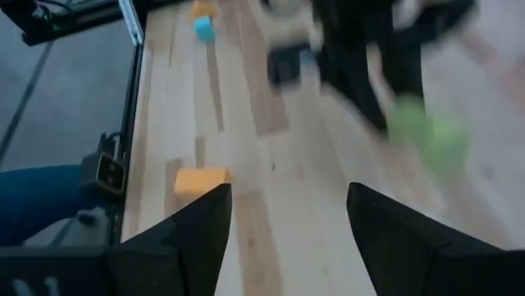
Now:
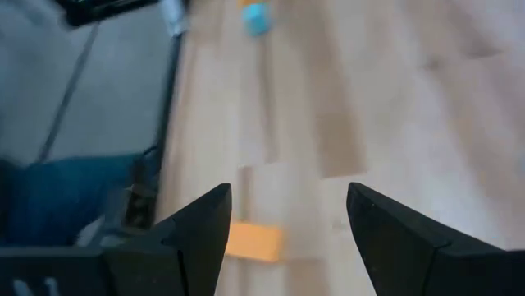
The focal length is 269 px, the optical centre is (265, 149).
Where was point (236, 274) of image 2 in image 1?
hidden
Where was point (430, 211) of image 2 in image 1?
[334, 149]
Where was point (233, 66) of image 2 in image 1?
[186, 65]
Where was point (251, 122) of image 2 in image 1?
[203, 105]
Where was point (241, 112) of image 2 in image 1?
[194, 98]
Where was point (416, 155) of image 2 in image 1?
[325, 115]
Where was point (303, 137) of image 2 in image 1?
[244, 111]
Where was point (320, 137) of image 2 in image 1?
[256, 110]
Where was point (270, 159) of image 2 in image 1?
[219, 129]
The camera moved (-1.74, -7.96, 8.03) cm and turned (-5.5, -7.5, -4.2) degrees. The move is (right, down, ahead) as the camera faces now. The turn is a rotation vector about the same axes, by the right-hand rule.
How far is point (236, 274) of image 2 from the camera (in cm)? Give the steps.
Match in image 1: hidden, so can't triangulate
Depth by eye: about 25.4 cm
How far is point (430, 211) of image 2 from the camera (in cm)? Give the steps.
Match in image 1: (334, 149)
Lens distortion: small
Without the rotation = (334, 149) rotated by (5.5, 7.5, 4.2) degrees = (374, 129)
Parallax in y = 129 - 211 = -82 px
Pixels from centre = 129 - 149 = -20 px
Depth = (focal length * move down - pixels from centre * move ahead) / parallax = (269 * (-7.96) - (-20) * 8.03) / (-82) = (-2141.24 - (-160.6)) / (-82) = -1980.64 / (-82) = 24.2 cm
